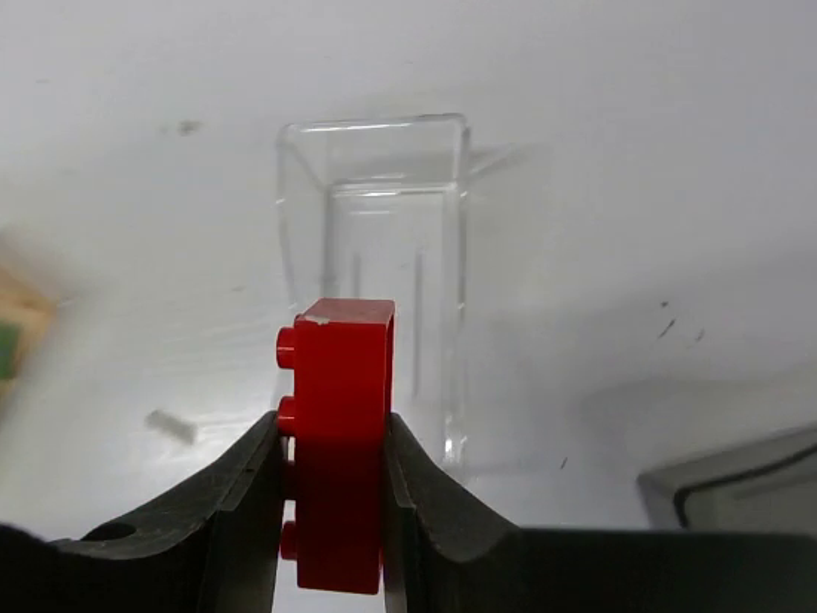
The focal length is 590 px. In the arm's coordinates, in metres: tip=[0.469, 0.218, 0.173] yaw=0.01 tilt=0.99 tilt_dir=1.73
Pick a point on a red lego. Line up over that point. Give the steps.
Red lego: at (342, 431)
Where the gripper would land: (331, 426)
Gap right in the image ~ 0.008 m
Gap up in the image ~ 0.000 m
Image right, in the arm's axes = (cos(yaw), sin(yaw)) = (cos(0.01), sin(0.01)) = (1.000, 0.010)
Image up, in the arm's axes = (-sin(yaw), cos(yaw)) = (-0.010, 1.000)
Move = gap right * image right + gap up * image up = 0.008 * (1.000, 0.010) + 0.000 * (-0.010, 1.000) = (0.008, 0.000) m
New position = tip + move = (0.469, 0.218) + (0.008, 0.000) = (0.477, 0.218) m
Length of the move = sqrt(0.008**2 + 0.000**2) = 0.008 m
Lined up to begin with (within 0.02 m)? 0.008 < 0.02, so yes
